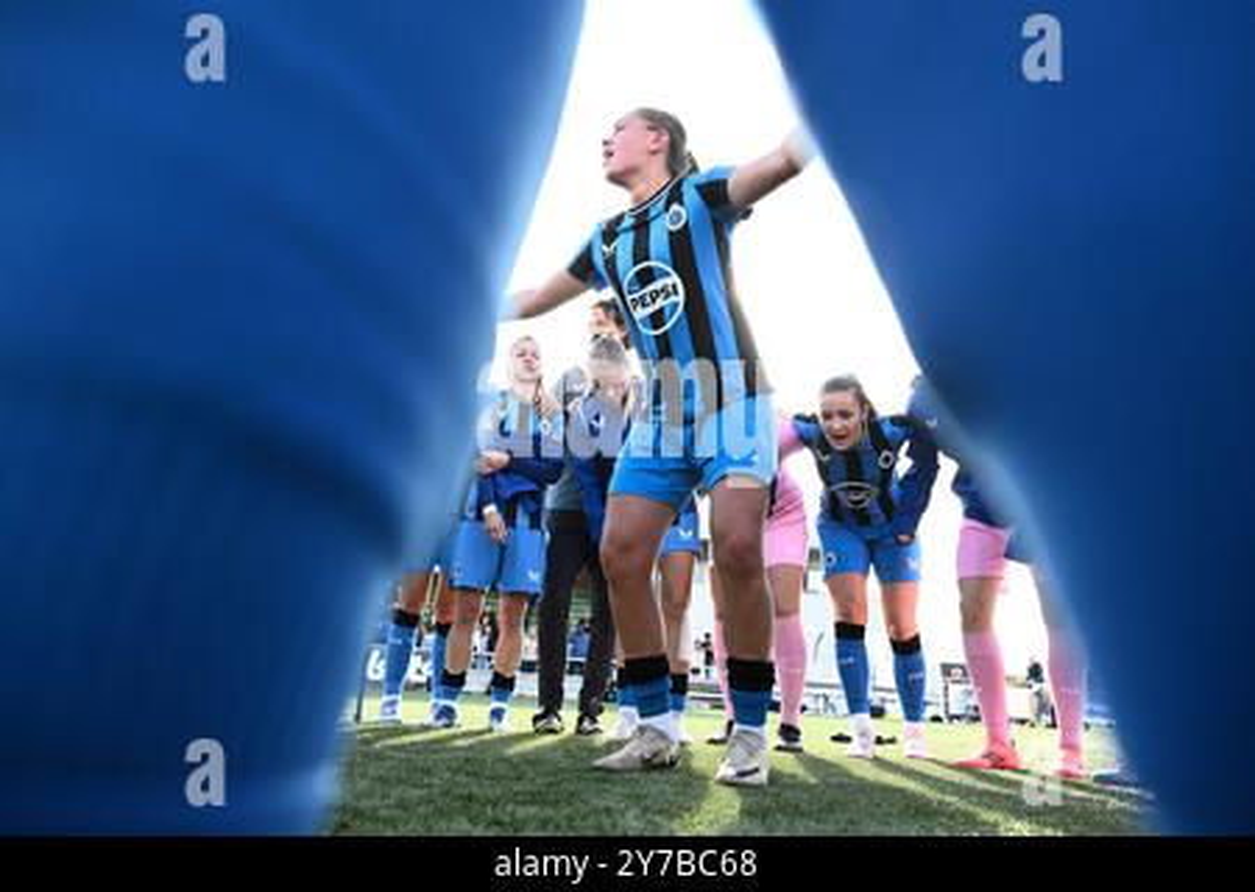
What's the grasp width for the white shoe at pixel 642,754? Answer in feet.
0.3
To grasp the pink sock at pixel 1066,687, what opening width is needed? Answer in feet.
0.3
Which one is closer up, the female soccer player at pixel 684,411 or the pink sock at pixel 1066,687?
female soccer player
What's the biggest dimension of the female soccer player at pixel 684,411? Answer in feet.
5.0
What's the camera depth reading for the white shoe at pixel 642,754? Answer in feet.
11.4
